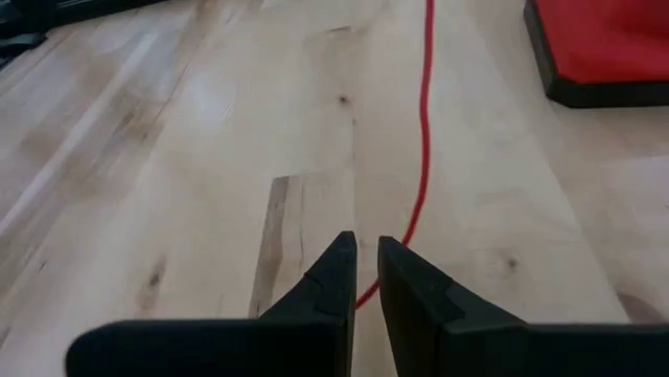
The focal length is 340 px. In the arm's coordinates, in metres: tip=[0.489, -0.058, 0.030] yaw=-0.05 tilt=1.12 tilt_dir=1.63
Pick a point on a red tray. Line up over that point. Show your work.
Red tray: at (606, 47)
Where the gripper would land: (380, 290)
Gap right in the picture ≈ 0.113 m
Gap up in the picture ≈ 0.089 m
Picture right, in the arm's axes = (cos(yaw), sin(yaw)) = (cos(-0.05), sin(-0.05)) = (0.999, -0.050)
Picture up, in the arm's axes = (-sin(yaw), cos(yaw)) = (0.050, 0.999)
Move = gap right × picture right + gap up × picture up = 0.113 × (0.999, -0.050) + 0.089 × (0.050, 0.999) = (0.117, 0.083) m
New position = tip + move = (0.489, -0.058) + (0.117, 0.083) = (0.606, 0.025) m
Length of the move = √(0.117² + 0.083²) = 0.143 m
Lined up before the move (within 0.02 m)? 0.143 ≥ 0.02, so no
